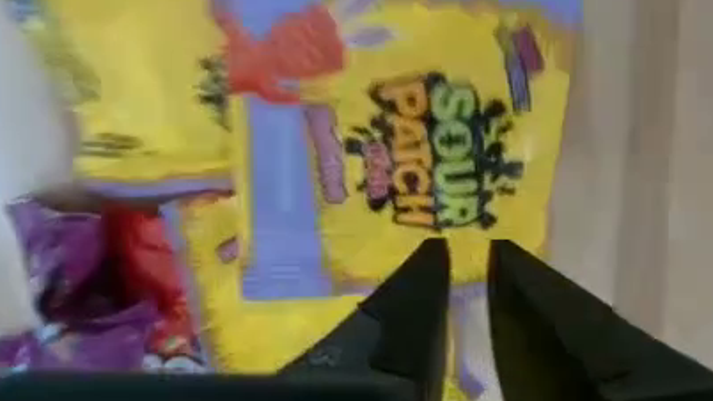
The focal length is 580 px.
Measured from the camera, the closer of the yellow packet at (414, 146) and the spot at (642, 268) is the yellow packet at (414, 146).
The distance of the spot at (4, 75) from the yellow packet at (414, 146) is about 0.16 meters.
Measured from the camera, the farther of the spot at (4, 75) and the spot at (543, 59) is the spot at (4, 75).
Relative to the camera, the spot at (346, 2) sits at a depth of 0.13 meters.
